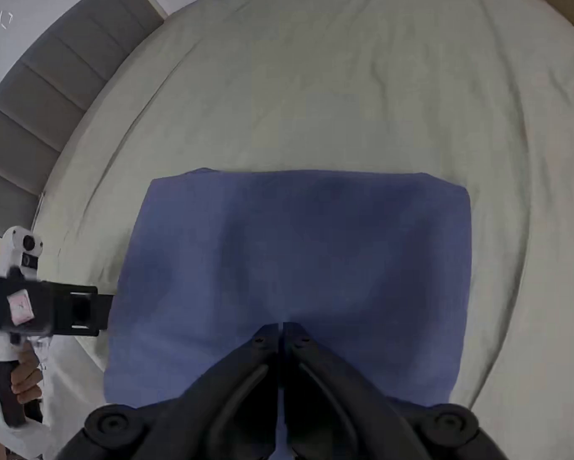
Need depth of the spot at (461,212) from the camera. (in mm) 113
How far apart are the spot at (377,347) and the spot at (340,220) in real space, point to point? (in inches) 2.7
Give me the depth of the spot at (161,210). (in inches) 6.4
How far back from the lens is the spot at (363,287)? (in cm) 11.2
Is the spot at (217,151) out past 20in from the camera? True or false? false
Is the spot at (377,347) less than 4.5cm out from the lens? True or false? false
